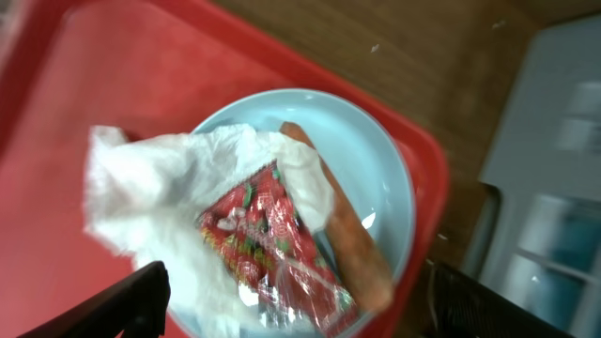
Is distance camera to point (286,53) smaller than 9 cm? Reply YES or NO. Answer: NO
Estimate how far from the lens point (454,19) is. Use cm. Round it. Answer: 26 cm
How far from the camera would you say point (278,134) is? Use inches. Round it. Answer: 7 in
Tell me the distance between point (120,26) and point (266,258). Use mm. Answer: 161 mm
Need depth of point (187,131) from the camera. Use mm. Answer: 195 mm
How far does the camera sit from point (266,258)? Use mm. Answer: 180 mm
